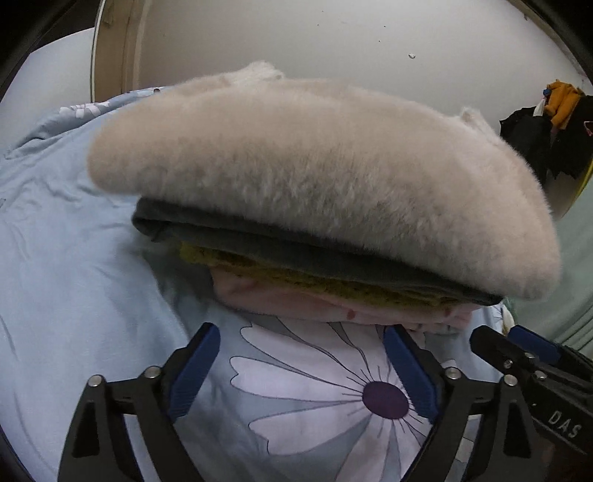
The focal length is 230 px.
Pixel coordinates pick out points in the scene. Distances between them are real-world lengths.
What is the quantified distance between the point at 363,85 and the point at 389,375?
5.233 feet

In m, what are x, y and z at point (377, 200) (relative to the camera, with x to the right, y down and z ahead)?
(0.029, -0.022, 0.081)

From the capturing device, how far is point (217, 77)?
151mm

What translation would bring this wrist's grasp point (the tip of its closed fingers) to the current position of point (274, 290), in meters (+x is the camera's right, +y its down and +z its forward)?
(-0.019, -0.010, 0.049)

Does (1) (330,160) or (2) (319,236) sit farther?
(2) (319,236)

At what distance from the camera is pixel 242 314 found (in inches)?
7.03

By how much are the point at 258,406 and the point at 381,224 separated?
14.1 cm

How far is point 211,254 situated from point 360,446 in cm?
17.7

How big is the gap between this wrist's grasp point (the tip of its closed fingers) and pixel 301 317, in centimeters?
5.7

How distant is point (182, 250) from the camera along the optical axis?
0.15m

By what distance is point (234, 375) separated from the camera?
14.5cm

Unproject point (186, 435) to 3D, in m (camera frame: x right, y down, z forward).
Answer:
(-0.069, 0.108, 0.096)

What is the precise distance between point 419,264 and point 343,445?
138mm

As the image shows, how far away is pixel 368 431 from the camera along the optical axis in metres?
0.13

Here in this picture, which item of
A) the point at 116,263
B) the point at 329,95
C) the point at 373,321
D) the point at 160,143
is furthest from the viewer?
the point at 373,321

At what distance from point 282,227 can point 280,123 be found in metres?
0.05

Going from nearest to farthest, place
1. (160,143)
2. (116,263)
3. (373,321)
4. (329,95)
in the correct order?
(160,143), (329,95), (116,263), (373,321)

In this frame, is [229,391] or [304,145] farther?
[229,391]

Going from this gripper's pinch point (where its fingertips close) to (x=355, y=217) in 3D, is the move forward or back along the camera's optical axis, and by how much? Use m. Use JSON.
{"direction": "back", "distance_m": 0.044}

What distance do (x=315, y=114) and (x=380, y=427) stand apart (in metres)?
0.21

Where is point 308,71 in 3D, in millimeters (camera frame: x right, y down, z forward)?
(64, -1285, 1172)

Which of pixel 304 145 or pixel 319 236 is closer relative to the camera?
pixel 304 145

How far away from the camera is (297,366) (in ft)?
0.53

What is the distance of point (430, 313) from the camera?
17.1 centimetres

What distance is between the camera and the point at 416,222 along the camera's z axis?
0.08 metres

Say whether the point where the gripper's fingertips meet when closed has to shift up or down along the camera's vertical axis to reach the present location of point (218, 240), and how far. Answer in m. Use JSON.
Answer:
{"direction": "up", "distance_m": 0.044}

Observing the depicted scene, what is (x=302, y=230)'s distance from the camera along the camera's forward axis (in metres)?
0.10
